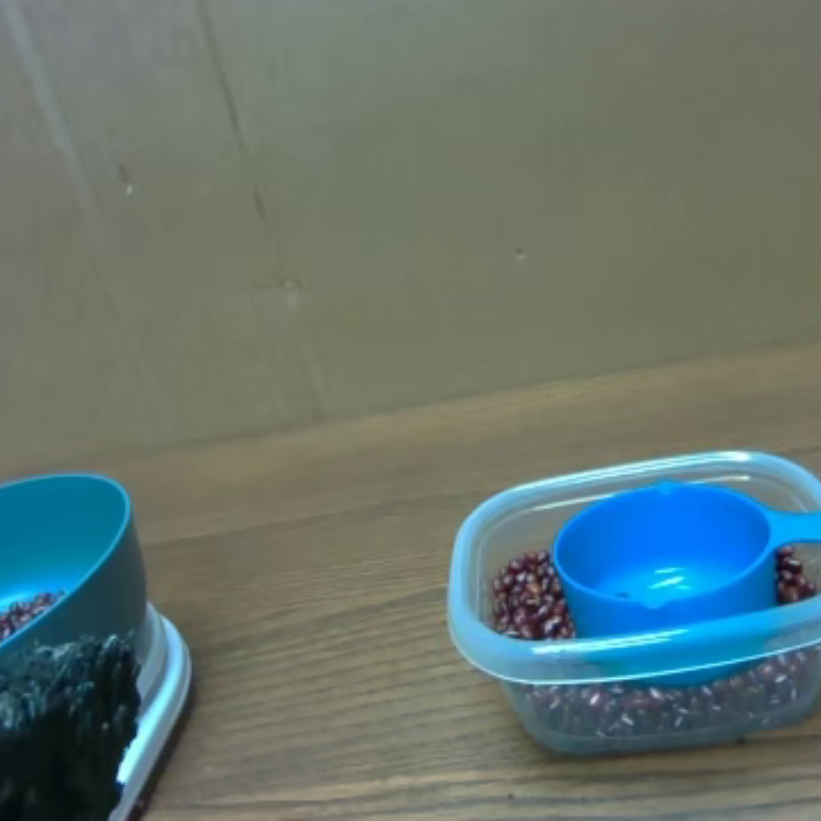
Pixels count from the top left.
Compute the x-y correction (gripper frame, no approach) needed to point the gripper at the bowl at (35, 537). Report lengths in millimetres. 249 millimetres left and 153 millimetres down.
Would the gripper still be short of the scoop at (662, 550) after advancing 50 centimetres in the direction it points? No.
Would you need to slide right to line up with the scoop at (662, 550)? Yes.
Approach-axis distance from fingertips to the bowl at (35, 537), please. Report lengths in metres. 0.252 metres.
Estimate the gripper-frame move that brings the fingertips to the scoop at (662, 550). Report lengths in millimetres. 71 millimetres right, 127 millimetres down and 207 millimetres forward.
